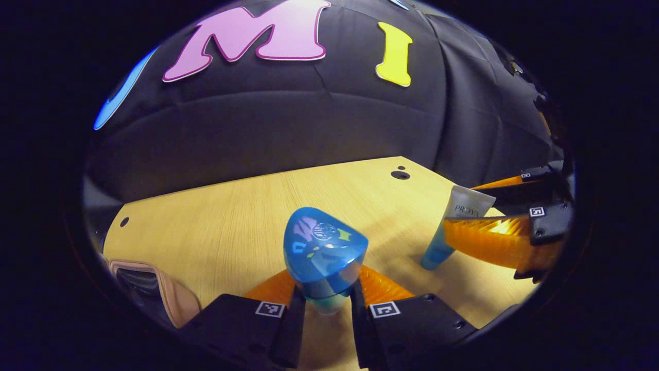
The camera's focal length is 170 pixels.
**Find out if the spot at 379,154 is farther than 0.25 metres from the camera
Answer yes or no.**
Yes

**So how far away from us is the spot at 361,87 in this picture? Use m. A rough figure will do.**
0.34 metres

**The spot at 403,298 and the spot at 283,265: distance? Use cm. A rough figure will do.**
18 centimetres

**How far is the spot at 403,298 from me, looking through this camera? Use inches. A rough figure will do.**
3 inches

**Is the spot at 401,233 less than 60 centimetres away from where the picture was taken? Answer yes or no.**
Yes

